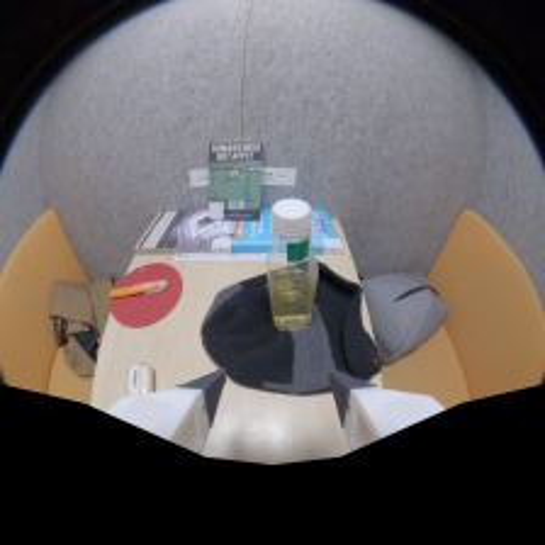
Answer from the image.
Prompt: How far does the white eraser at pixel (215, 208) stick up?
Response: 67mm.

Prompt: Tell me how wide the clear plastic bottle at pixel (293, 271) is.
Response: 52mm.

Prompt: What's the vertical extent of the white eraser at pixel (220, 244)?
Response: 24mm.

